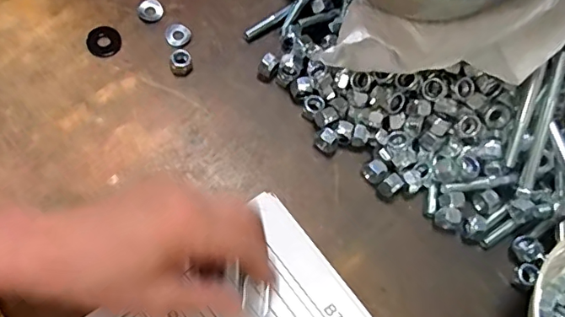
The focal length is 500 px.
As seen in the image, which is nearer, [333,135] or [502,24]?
[502,24]

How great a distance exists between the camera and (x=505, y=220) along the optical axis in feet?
1.345

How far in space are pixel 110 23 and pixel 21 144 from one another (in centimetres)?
13.7

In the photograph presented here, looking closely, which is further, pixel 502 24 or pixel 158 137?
pixel 158 137

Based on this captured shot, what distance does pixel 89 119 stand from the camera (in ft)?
1.298

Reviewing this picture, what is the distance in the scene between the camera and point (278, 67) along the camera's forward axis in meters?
0.430

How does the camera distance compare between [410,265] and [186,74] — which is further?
[186,74]

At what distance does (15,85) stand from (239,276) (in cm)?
25.9

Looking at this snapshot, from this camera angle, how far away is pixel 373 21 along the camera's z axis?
0.361 metres

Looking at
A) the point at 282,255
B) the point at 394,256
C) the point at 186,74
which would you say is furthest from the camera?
the point at 186,74

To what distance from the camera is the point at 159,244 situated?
0.811ft

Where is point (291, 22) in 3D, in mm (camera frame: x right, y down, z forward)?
(5, -118, 457)

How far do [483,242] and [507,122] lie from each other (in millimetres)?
96

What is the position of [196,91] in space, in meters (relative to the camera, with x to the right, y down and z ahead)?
(-0.075, -0.056, 0.428)

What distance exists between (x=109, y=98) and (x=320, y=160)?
18.2 centimetres

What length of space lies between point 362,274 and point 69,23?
1.070 ft

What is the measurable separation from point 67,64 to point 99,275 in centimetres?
24.3

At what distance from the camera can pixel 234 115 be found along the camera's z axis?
42.3 cm

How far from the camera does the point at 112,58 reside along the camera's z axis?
428mm

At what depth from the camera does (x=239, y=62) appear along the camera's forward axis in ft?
1.468

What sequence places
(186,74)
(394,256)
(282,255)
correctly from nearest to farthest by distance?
(282,255)
(394,256)
(186,74)

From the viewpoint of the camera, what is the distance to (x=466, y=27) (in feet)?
1.231

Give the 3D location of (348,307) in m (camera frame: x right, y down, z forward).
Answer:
(0.046, 0.107, 0.357)
